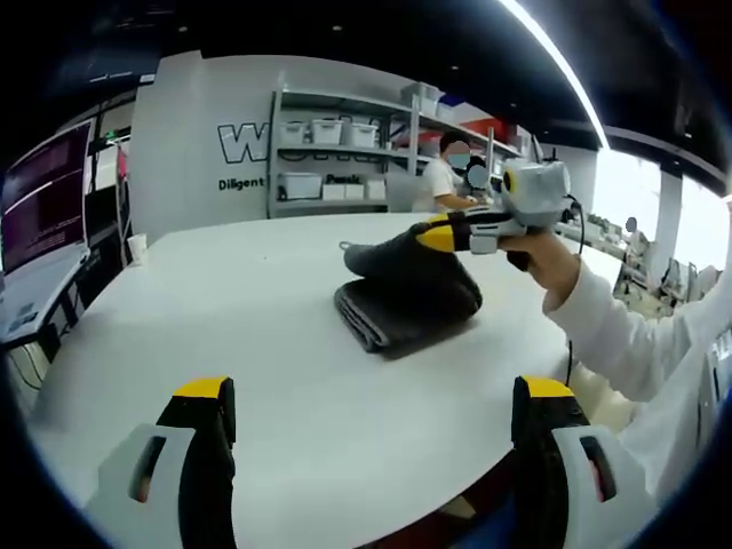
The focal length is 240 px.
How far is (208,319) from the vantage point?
1.019 ft

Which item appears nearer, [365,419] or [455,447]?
[455,447]

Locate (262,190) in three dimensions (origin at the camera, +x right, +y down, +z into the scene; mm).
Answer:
(-1233, -959, 2461)

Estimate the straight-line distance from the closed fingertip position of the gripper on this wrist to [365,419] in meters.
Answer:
0.110

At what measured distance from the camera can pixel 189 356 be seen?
23.2cm

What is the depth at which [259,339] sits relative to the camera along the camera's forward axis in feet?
0.951

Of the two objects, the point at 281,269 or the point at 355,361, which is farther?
the point at 281,269

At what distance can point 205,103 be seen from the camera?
1.681 meters

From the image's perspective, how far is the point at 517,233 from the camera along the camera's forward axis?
23.4 centimetres

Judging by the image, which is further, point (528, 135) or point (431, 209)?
point (528, 135)

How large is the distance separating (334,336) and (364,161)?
3.066 m

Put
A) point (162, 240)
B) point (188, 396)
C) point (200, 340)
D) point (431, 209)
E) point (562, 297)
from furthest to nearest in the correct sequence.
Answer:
point (431, 209) → point (162, 240) → point (200, 340) → point (562, 297) → point (188, 396)

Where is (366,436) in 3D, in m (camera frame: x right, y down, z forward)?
(-0.003, 0.141, 0.177)

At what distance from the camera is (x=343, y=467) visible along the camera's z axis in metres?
0.146

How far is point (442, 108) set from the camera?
2549 millimetres

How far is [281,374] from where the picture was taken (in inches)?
9.40

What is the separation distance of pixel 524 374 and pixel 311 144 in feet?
7.610

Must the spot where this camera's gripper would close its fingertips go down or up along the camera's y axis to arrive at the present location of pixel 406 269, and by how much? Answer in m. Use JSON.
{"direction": "up", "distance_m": 0.057}

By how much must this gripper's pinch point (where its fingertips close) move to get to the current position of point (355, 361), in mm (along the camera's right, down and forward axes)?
(-15, 52, 146)

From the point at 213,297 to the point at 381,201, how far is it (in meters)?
2.461

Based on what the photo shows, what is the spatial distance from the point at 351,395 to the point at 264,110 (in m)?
2.974

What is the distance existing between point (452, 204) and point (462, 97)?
3375 mm

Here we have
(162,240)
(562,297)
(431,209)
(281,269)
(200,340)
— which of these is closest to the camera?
(562,297)

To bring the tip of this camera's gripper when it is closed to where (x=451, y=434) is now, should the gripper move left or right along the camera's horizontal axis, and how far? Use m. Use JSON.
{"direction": "right", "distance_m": 0.076}

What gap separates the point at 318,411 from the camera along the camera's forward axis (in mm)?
199

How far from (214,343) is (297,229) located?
0.695 metres

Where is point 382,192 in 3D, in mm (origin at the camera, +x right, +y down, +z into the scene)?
(147, -984, 2808)
